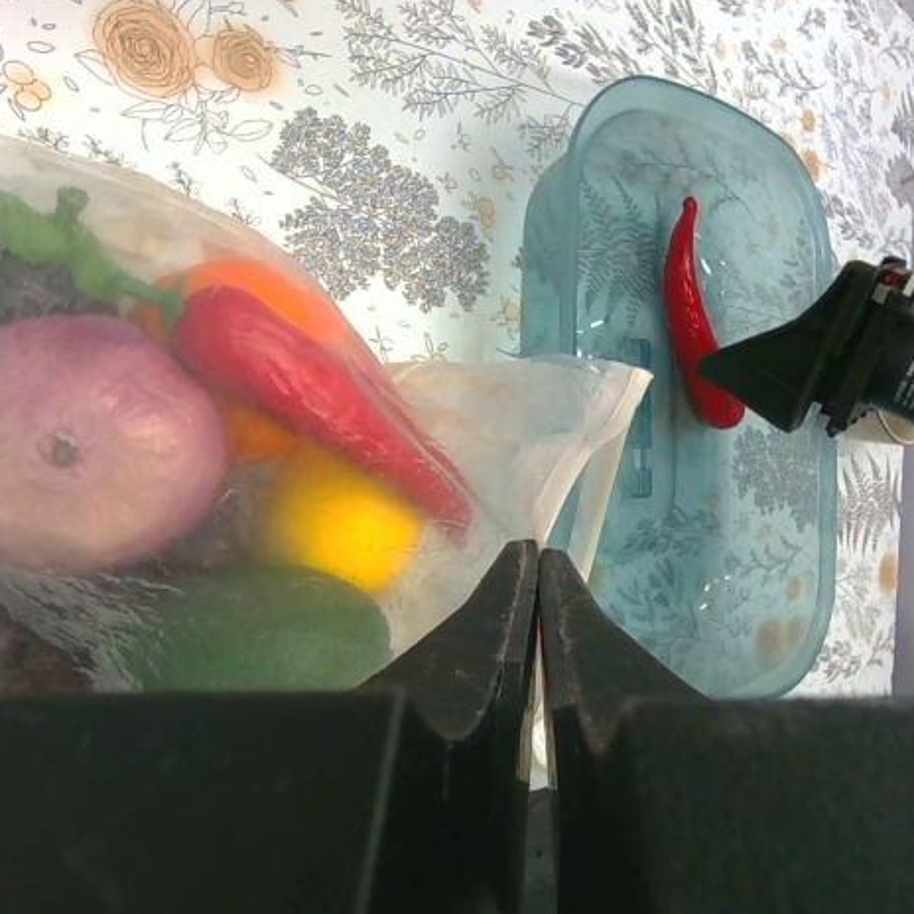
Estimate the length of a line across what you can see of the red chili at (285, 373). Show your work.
Actual size ≈ 11.6 cm
Edges: (183, 311), (459, 478)
Size in pixels = √((459 − 183)² + (478 − 311)²) = 323 px
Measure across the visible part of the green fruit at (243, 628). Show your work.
Actual size ≈ 7.8 cm
Edges: (140, 628), (387, 628)
Size in pixels = 387 − 140 = 247 px
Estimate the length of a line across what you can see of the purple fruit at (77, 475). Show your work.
Actual size ≈ 7.6 cm
Edges: (77, 318), (77, 572)
Size in pixels = 572 − 318 = 254 px
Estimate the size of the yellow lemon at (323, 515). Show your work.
Actual size ≈ 5.8 cm
Edges: (270, 492), (411, 554)
Size in pixels = √((411 − 270)² + (554 − 492)²) = 154 px
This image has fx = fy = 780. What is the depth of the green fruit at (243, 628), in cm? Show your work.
Distance from the camera = focal length × actual size / size in pixels = 780 × 7.8 / 247 = 24.6 cm
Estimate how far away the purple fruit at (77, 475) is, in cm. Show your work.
Distance from the camera = focal length × actual size / size in pixels = 780 × 7.6 / 254 = 23.3 cm
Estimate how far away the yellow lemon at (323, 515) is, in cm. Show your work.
Distance from the camera = focal length × actual size / size in pixels = 780 × 5.8 / 154 = 29.4 cm
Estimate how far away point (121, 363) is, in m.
0.227
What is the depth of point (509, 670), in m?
0.088
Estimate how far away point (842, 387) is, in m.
0.428
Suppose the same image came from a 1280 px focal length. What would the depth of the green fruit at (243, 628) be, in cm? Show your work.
Distance from the camera = focal length × actual size / size in pixels = 1280 × 7.8 / 247 = 40.4 cm
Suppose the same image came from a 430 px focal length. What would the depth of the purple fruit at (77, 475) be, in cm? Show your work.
Distance from the camera = focal length × actual size / size in pixels = 430 × 7.6 / 254 = 12.9 cm
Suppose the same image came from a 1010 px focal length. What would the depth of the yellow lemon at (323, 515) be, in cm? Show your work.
Distance from the camera = focal length × actual size / size in pixels = 1010 × 5.8 / 154 = 38.0 cm
